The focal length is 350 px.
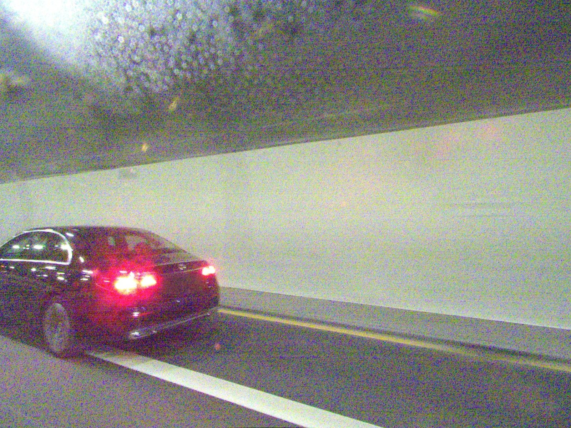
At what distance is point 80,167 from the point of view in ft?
35.6

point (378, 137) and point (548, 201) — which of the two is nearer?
point (548, 201)

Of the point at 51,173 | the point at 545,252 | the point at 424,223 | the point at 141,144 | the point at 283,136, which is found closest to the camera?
the point at 545,252

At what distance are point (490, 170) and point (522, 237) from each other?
3.55 feet

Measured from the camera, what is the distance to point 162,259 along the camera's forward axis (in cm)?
384

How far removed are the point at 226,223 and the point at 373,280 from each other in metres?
3.67

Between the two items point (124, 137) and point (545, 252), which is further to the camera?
point (124, 137)

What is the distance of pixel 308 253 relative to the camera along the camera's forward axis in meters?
7.17

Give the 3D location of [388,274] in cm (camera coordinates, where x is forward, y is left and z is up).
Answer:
(633, -182, -105)

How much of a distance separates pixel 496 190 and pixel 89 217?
36.3 ft

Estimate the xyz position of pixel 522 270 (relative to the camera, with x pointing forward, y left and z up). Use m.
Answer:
(5.41, -3.54, -0.82)

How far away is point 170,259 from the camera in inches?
152

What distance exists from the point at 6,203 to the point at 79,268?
44.6ft

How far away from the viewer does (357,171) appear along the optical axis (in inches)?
263

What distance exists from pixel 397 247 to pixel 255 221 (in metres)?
3.14

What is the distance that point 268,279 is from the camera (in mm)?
7501

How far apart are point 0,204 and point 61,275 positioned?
14085mm

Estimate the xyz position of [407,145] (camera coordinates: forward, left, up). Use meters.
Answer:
(6.17, -2.09, 1.14)

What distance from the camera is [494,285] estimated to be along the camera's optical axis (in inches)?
219

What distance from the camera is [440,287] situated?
5.87 m

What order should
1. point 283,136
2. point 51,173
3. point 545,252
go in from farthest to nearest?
point 51,173 → point 283,136 → point 545,252

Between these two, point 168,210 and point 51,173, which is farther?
point 51,173

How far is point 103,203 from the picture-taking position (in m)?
10.6
